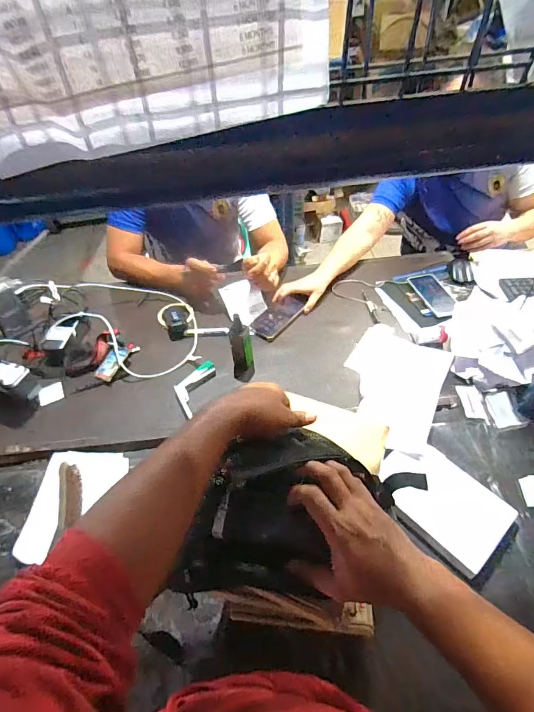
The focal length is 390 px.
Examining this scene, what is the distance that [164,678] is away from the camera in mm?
552

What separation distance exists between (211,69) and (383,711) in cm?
77.4

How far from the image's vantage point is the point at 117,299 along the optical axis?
3.496 ft

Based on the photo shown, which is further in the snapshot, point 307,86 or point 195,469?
point 195,469

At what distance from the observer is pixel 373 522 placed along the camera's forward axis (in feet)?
1.36

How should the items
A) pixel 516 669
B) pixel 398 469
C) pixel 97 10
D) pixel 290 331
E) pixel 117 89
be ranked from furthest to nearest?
1. pixel 290 331
2. pixel 398 469
3. pixel 516 669
4. pixel 117 89
5. pixel 97 10

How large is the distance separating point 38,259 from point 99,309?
1433mm

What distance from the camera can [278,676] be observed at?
1.307ft

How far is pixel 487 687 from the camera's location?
34.1cm

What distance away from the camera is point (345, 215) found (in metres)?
2.14

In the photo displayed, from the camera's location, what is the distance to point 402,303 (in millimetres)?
1005

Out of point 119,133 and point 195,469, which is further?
point 195,469

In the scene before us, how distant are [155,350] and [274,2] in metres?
0.77

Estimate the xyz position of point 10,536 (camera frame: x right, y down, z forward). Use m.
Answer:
(-0.464, 0.326, 0.707)

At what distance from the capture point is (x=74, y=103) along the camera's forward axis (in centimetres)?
30.5

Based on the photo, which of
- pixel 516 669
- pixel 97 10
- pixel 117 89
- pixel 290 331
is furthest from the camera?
pixel 290 331

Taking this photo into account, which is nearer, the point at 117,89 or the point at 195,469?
the point at 117,89

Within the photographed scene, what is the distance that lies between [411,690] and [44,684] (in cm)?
52.9

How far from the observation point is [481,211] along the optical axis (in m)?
1.13

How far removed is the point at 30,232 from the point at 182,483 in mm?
2429

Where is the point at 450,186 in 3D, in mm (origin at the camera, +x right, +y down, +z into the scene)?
(509, -468, 1082)

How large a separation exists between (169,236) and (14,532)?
2.863 ft

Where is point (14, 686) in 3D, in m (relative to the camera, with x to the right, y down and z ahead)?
(-0.139, 0.182, 0.215)
